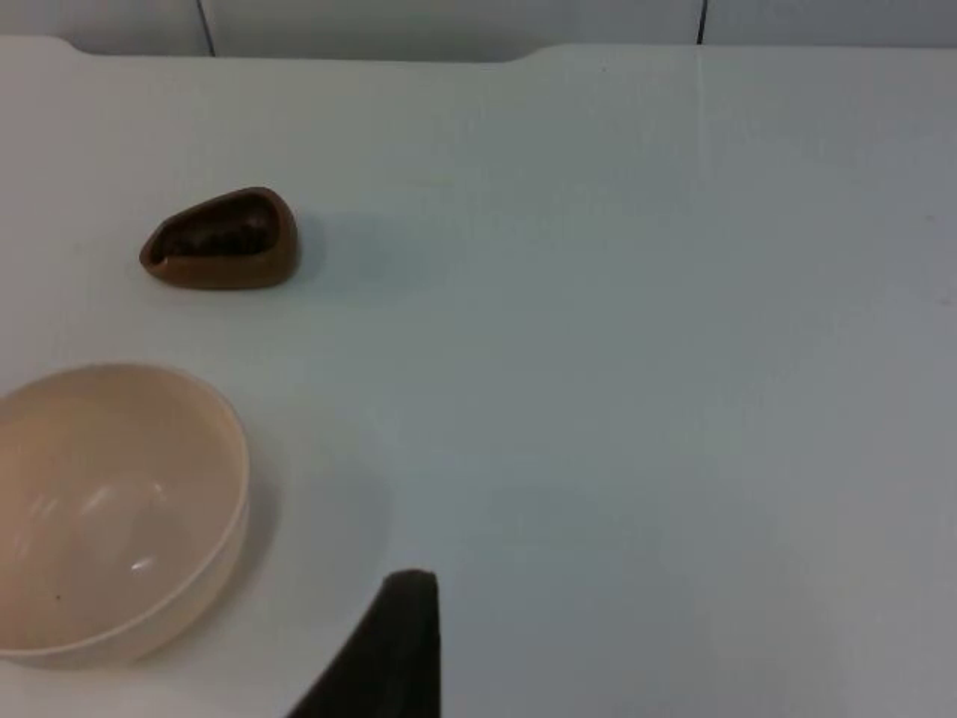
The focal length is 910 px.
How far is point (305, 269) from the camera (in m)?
0.573
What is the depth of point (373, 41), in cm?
75.6
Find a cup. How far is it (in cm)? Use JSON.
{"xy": [220, 240], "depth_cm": 56.7}
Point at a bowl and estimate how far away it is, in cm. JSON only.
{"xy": [112, 509], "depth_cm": 46.1}
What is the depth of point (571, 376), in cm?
50.8
